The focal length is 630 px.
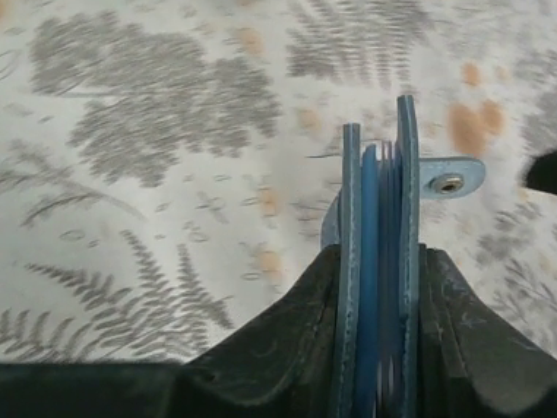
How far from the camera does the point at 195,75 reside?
0.35m

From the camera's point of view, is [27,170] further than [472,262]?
No

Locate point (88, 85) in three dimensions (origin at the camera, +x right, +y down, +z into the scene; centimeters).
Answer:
(-8.8, -5.9, 31.5)

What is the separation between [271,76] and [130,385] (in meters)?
0.35

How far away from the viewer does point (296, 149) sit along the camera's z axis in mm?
376

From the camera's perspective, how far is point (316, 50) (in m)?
0.40

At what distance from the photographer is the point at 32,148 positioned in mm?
295

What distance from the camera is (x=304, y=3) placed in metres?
0.41

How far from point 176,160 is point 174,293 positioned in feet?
0.22

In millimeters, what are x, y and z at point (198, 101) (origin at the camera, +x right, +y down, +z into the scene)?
(-41, -58, 346)

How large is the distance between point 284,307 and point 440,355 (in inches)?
1.19

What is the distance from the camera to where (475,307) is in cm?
9.8

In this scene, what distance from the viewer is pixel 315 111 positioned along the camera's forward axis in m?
0.39

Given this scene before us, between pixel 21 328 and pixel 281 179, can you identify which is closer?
pixel 21 328

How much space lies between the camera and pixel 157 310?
0.31 metres

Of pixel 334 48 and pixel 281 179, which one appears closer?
pixel 281 179

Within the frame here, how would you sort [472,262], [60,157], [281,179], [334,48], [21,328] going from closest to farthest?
[21,328] → [60,157] → [281,179] → [334,48] → [472,262]

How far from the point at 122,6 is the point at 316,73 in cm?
12.2

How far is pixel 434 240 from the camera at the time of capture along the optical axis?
0.42 m

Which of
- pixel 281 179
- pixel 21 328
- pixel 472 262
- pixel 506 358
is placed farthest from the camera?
pixel 472 262

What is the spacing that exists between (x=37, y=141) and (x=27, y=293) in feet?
0.22

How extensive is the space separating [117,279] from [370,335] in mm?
219

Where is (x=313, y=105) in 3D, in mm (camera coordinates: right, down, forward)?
(23, -64, 390)
